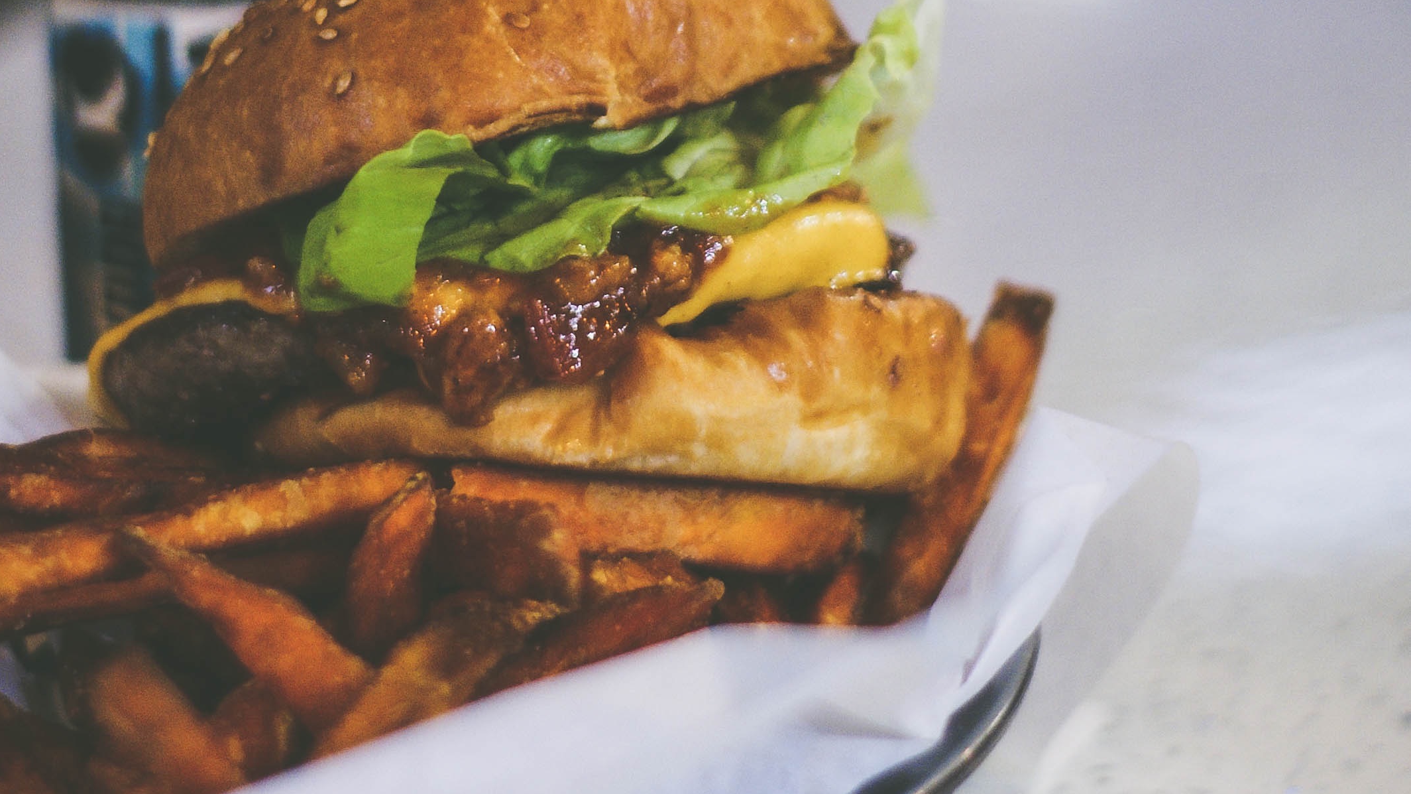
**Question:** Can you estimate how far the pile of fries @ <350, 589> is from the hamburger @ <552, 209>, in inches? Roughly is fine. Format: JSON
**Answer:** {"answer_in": 3}

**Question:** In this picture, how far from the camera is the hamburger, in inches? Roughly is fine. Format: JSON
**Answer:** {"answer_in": 21}

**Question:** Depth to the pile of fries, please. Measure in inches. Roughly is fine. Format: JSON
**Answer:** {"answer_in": 18}

